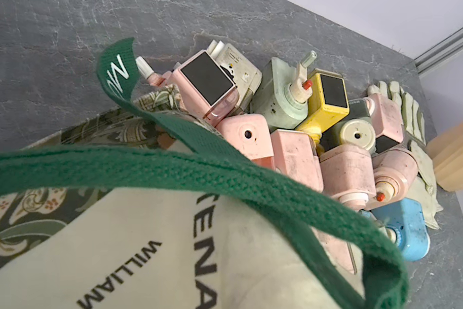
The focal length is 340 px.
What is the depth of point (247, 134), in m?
0.336
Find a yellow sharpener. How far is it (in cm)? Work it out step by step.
Location: (328, 102)
Endpoints: (308, 105), (347, 114)
Size in pixels = sqrt((347 - 308)**2 + (114 - 105)**2) = 40 px
Real size ~ 5.1 cm
Depth = focal length * real size / size in pixels = 340 * 5.1 / 40 = 43.3 cm
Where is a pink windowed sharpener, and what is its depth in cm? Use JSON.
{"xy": [294, 159], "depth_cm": 38.1}
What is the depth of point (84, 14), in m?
0.380
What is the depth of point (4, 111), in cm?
30.8
